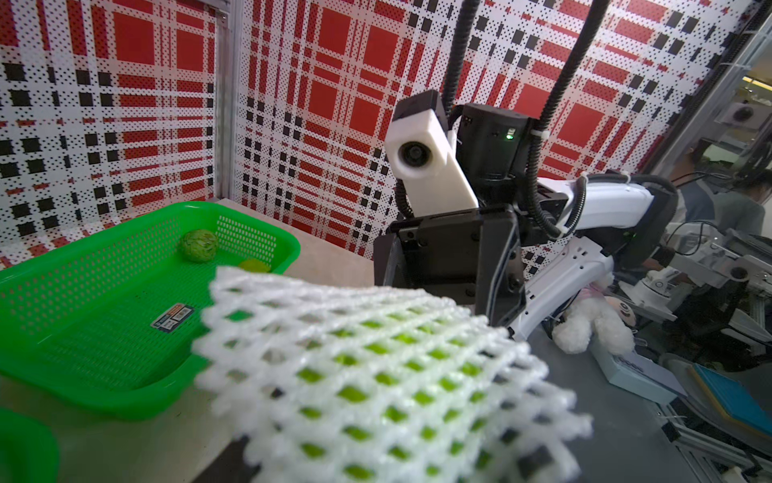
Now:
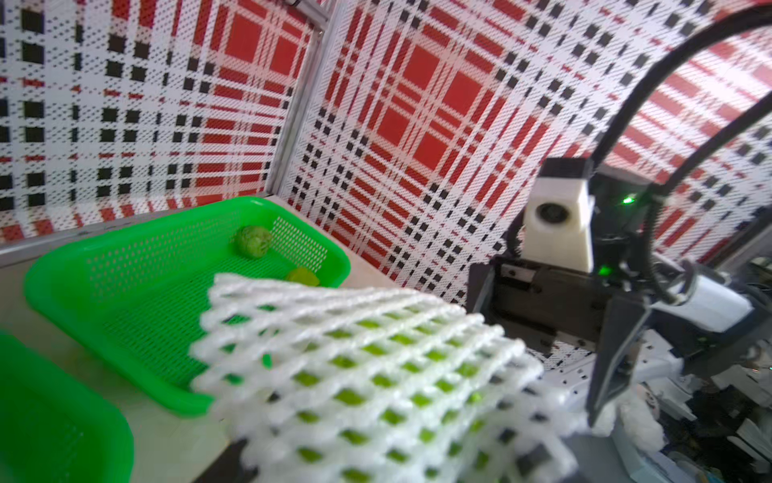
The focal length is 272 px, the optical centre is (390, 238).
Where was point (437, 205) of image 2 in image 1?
[384, 170]
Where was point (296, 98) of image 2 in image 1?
[220, 93]
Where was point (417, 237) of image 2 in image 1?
[374, 206]
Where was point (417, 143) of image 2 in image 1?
[350, 111]
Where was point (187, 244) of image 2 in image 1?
[122, 261]
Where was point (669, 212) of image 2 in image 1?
[604, 122]
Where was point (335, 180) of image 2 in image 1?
[282, 169]
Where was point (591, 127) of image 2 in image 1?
[512, 53]
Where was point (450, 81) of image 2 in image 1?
[366, 38]
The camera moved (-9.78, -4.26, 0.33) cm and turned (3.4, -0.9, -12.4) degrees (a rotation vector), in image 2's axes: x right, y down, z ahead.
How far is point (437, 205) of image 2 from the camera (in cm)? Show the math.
Same point in image 1: (384, 170)
Lens distortion: small
Corrected for the turn = (384, 170) rotated by (-3.4, 0.9, 12.4) degrees = (401, 188)
Parallax in x = 401 - 437 = -36 px
Pixels from centre = 401 - 390 = 11 px
Depth = (focal length * move right - pixels from centre * move ahead) / parallax = (272 * (-9.78) - 11 * 0.33) / (-36) = (-2660.16 - 3.63) / (-36) = -2663.79 / (-36) = 74.0 cm
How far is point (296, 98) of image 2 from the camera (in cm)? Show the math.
Same point in image 1: (220, 93)
Lens distortion: small, but non-square pixels can throw off triangulation
Estimated depth ≈ 73.0 cm
